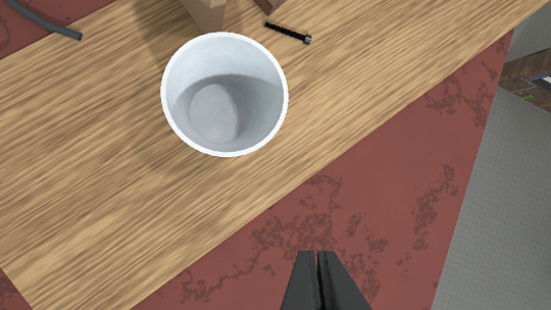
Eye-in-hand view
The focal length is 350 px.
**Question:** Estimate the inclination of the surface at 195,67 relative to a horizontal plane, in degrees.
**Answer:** about 81°

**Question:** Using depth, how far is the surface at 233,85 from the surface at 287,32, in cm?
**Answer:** about 7.2cm

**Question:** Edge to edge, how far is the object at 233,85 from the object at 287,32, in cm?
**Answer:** about 5.9cm

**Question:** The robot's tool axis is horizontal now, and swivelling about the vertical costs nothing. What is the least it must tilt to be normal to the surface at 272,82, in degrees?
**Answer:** about 9°

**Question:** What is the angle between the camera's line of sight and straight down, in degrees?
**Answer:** about 12°

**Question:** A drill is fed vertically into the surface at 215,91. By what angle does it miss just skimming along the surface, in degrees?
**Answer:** about 90°

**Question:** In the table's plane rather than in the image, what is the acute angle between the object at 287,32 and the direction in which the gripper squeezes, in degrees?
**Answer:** about 15°

